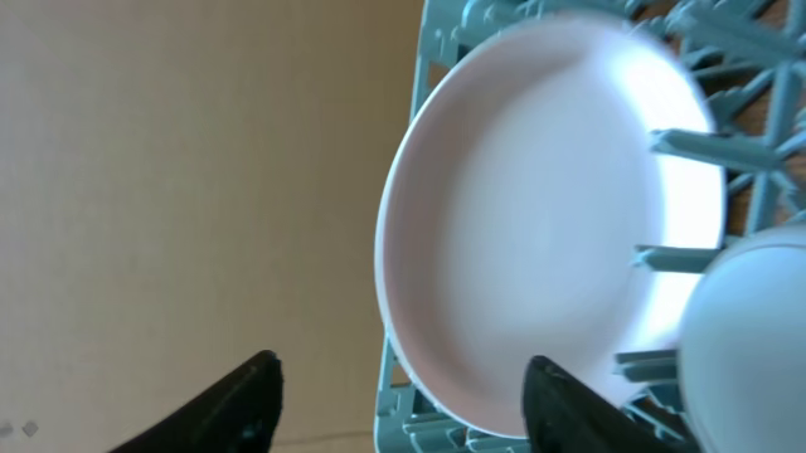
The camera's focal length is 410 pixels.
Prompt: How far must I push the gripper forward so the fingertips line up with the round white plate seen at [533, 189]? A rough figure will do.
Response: 0.14 meters.

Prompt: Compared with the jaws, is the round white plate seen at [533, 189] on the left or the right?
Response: Right.

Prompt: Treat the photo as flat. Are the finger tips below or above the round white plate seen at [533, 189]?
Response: Below.

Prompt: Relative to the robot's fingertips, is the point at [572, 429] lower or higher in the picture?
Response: Lower.

